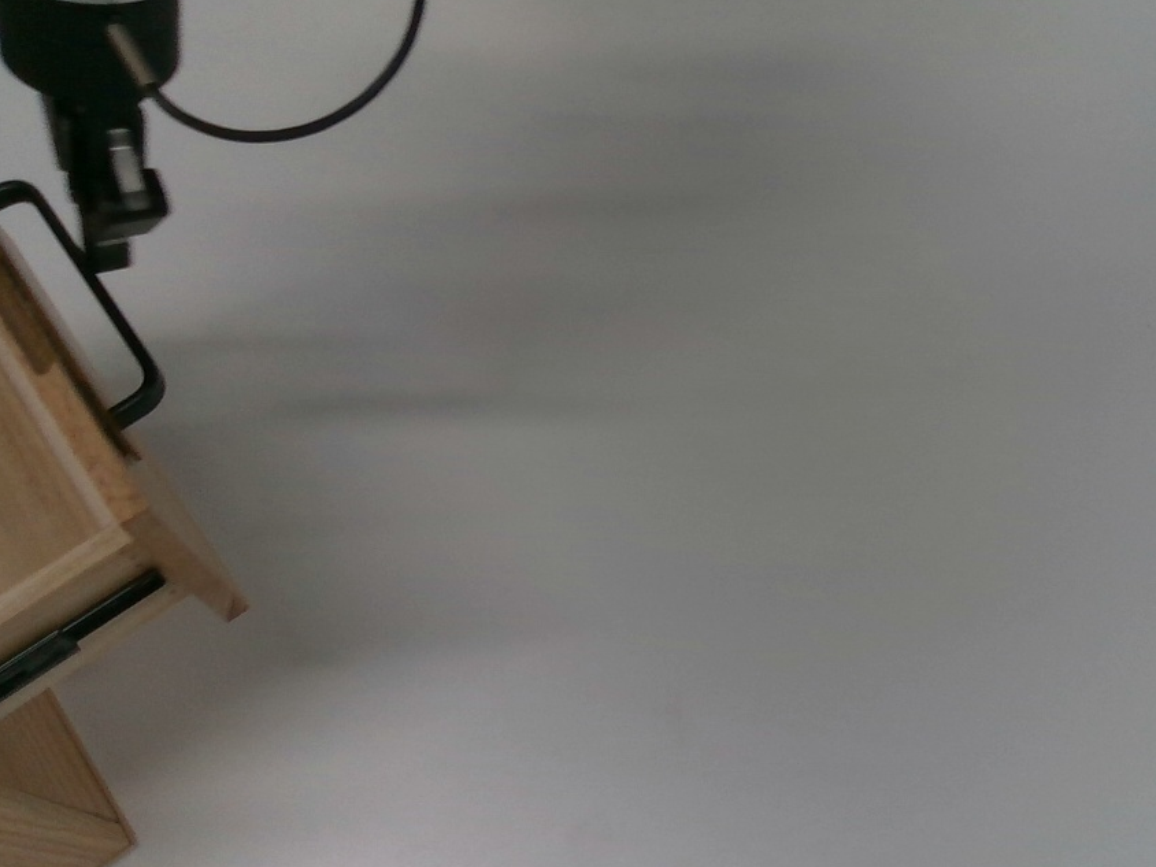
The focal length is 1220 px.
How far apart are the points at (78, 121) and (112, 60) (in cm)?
5.6
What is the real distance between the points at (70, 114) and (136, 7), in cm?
7.4
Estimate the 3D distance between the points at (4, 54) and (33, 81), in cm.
1.7
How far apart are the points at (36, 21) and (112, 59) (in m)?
0.031
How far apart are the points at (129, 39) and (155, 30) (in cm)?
1.2
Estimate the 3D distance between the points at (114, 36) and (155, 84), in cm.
3.2
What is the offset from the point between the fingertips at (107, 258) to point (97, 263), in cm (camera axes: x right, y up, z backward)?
0.2, -0.5, 1.4
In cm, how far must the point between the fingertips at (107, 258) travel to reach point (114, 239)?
2.9
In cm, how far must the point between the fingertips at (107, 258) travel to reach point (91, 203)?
5.7
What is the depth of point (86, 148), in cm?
55.9
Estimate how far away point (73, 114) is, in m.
0.556
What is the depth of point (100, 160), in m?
0.550
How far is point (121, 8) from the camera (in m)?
0.520
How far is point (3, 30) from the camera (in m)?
0.509
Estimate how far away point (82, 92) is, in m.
0.524
